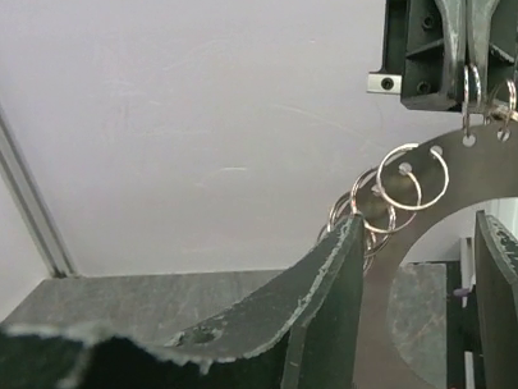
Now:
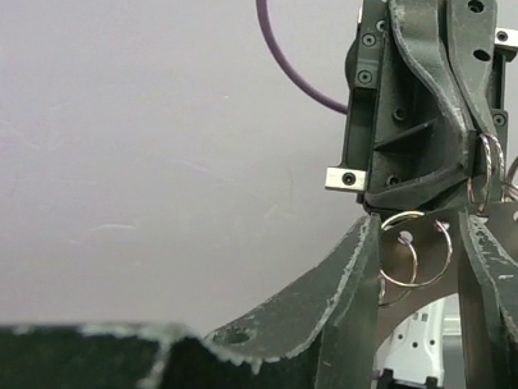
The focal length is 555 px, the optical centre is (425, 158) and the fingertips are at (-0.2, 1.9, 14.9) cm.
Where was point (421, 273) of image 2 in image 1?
[424, 195]
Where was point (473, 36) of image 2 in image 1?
out of view
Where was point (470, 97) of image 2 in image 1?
[471, 17]
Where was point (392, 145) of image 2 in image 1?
[420, 54]
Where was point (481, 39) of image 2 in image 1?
out of view
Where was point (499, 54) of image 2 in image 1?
out of view
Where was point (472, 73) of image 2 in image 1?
out of view
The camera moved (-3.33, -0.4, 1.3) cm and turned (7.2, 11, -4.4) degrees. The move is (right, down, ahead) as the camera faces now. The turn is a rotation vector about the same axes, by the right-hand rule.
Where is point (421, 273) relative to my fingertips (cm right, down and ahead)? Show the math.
In image 1: (424, 195)
Lens distortion: small
Corrected for the turn = (424, 195) rotated by (-7.2, -11, 4.4) degrees = (309, 263)
Parallax in x = 309 - 421 = -112 px
Pixels from centre = 309 - 425 = -116 px
Depth = (focal length * move right - pixels from centre * move ahead) / parallax = (555 * (-3.33) - (-116) * 1.3) / (-112) = (-1848.15 - (-150.8)) / (-112) = -1697.35 / (-112) = 15.2 cm
Right of the camera = (x - centre x) * depth / focal length = (421 - 425) * 15.2 / 555 = -0.1 cm
Down from the camera = (y - centre y) * depth / focal length = (273 - 158) * 15.2 / 555 = 3.1 cm
From the fingertips = (right, down, depth) - fingertips = (-0.1, 3.1, 15.2) - (-0.2, 1.9, 14.9) = (0.1, 1.2, 0.3) cm
Is that point where the fingertips would close? maybe
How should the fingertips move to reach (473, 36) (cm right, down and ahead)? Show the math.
In image 1: out of view, so can't triangulate
Depth ≈ 23.7 cm
Right of the camera = (x - centre x) * depth / focal length = (473 - 425) * 23.7 / 555 = 2.0 cm
Down from the camera = (y - centre y) * depth / focal length = (36 - 158) * 23.7 / 555 = -5.2 cm
From the fingertips = (right, down, depth) - fingertips = (2.0, -5.2, 23.7) - (-0.2, 1.9, 14.9) = (2.2, -7.1, 8.8) cm
Is that point where the fingertips would close? no
